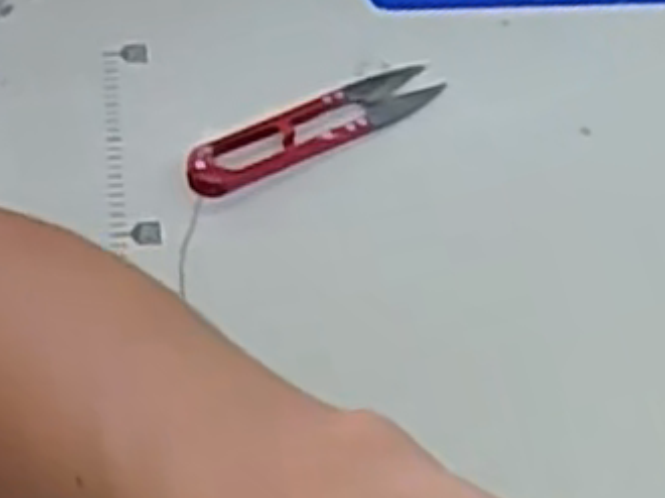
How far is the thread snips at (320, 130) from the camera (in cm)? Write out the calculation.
Edges: (188, 187), (443, 82)
Actual size ≈ 11.0 cm
Size in pixels = sqrt((443 - 188)^2 + (187 - 82)^2) = 276 px
Focal length ≈ 1390 px
Depth = focal length * actual size / size in pixels = 1390 * 11.0 / 276 = 55.4 cm
